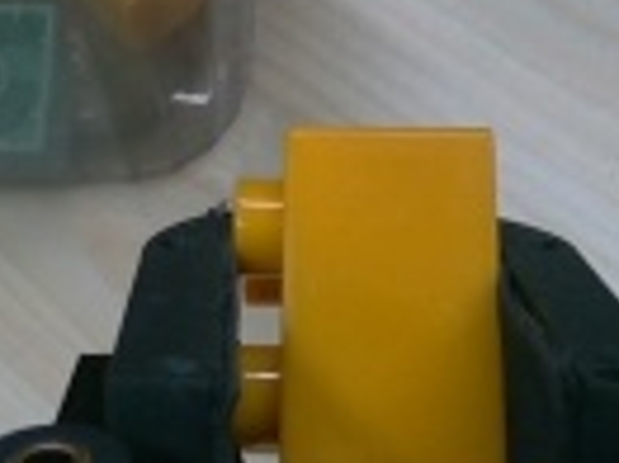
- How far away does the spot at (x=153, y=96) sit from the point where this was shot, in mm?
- 188 millimetres.
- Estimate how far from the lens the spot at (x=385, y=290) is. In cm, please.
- 9.2 centimetres.
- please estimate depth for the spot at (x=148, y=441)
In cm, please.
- 7.4 centimetres.
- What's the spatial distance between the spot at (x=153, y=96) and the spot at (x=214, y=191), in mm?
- 46 millimetres.
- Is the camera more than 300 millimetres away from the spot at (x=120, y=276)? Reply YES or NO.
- NO.
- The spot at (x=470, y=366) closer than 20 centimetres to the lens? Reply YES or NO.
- YES.
